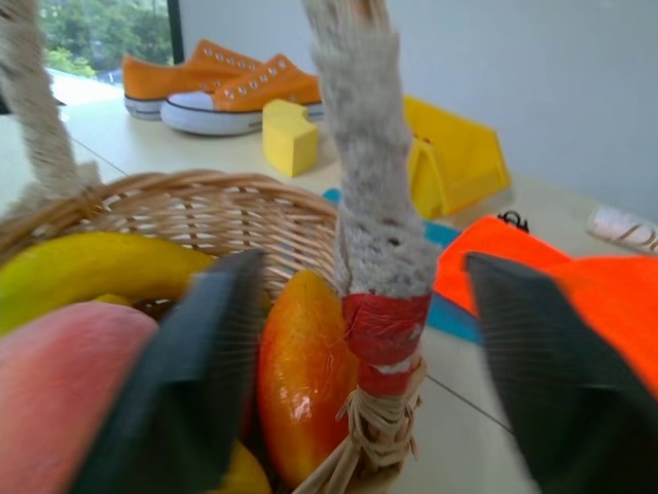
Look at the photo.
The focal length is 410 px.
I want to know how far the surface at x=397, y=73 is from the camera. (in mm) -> 72
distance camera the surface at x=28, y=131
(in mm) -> 170
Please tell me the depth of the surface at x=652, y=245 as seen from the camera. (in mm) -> 396
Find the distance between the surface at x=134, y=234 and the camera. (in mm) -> 225
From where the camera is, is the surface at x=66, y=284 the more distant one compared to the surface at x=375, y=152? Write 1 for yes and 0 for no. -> 1
